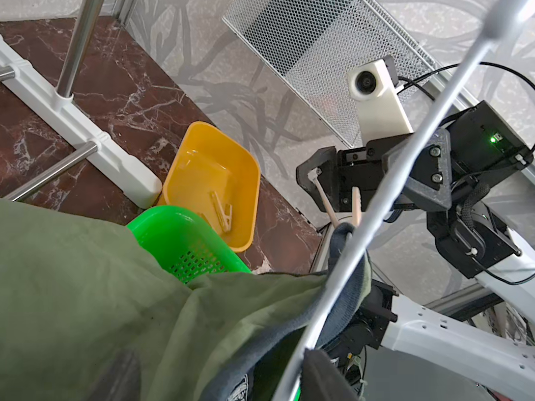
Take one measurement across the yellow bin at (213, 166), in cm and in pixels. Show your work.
Physical size ≈ 17.8 cm
Opposite edges: (175, 158), (256, 209)
Size in the image = √((256 - 175)² + (209 - 158)²) = 96 px
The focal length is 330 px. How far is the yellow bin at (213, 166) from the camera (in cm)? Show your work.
Depth = focal length · physical size / size in the image = 330 · 17.8 / 96 = 61.2 cm
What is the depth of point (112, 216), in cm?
48.5
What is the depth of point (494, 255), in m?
0.356
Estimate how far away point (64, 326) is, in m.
0.256
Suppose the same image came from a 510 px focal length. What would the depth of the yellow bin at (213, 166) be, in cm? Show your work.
Depth = focal length · physical size / size in the image = 510 · 17.8 / 96 = 94.6 cm
